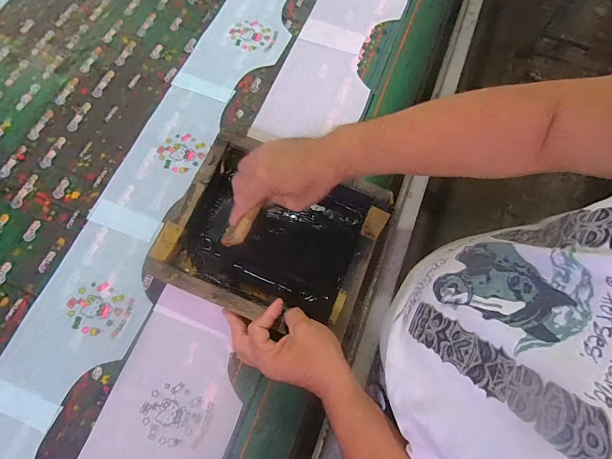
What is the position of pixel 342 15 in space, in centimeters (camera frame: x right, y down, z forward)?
(7.5, -43.5, 71.1)

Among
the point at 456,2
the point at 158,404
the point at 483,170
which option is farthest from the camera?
the point at 456,2

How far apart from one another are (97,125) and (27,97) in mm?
149

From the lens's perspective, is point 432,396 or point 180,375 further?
point 180,375

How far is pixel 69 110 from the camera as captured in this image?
616mm

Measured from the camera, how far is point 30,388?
0.468m

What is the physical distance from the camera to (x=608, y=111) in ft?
0.974

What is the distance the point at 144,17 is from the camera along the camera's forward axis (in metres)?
0.695

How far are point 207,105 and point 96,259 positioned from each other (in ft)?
1.041

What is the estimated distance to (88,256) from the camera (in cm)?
52.8

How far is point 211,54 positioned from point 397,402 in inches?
25.59

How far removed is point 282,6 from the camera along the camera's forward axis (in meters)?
0.704

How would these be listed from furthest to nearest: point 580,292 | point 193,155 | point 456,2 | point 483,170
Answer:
point 456,2, point 193,155, point 483,170, point 580,292

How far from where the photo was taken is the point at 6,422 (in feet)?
1.481

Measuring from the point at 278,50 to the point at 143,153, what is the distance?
31.9cm

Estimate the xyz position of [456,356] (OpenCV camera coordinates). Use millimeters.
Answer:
(137, 115, 318)

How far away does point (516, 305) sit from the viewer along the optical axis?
29.4 cm

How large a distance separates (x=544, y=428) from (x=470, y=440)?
0.065 meters

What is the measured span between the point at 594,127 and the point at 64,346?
0.667 meters

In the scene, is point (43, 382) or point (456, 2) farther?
point (456, 2)

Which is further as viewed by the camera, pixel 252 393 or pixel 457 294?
pixel 252 393

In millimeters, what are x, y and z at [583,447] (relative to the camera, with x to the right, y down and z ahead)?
(164, 129, 206)

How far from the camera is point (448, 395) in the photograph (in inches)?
12.21
